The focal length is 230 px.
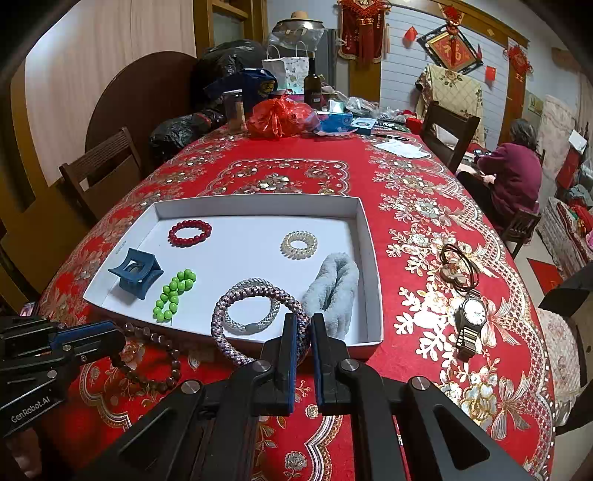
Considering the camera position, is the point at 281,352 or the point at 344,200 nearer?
the point at 281,352

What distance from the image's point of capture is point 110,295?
0.23m

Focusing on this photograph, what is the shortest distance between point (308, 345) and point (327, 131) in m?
0.69

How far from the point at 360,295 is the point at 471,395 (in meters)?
0.16

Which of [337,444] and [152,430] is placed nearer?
[152,430]

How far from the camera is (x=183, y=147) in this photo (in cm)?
77.9

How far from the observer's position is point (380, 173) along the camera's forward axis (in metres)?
0.44

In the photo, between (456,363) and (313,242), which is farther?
(313,242)

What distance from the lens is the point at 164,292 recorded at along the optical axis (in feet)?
0.72

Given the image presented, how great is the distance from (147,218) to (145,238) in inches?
1.40

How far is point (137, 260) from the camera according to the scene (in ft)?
0.78

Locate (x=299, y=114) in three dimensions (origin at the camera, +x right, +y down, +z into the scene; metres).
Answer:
(0.008, -0.489, 0.637)

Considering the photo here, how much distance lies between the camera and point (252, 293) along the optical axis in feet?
0.46

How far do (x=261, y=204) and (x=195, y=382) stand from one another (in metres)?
0.28

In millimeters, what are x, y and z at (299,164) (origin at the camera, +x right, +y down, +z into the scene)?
(5, -218, 474)

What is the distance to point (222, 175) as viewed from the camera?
18.03 inches

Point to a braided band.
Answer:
[219, 318]

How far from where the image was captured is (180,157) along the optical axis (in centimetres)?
61.0
